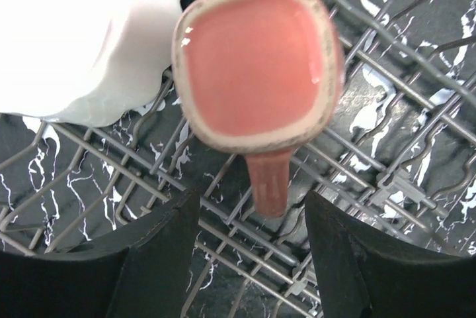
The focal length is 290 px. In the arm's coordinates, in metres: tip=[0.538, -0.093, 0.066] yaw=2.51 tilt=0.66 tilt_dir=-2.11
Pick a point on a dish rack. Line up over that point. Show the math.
Dish rack: at (259, 246)
Spot straight below the gripper: (256, 175)
Error right in the picture ~ 0.002 m
Error up in the picture ~ -0.052 m
Picture right, in the arm's axes = (cos(yaw), sin(yaw)) = (cos(2.51), sin(2.51)) = (-0.807, 0.590)
Picture up, in the arm's axes = (-sin(yaw), cos(yaw)) = (-0.590, -0.807)
Move = error right * picture right + error up * picture up = 0.002 * (-0.807, 0.590) + (-0.052) * (-0.590, -0.807) = (0.029, 0.043) m
Target = tip + move = (0.538, -0.093) + (0.029, 0.043) = (0.567, -0.050) m
Distance to move = sqrt(0.029**2 + 0.043**2) = 0.052 m
Lined up to begin with (within 0.02 m)? 0.052 >= 0.02, so no
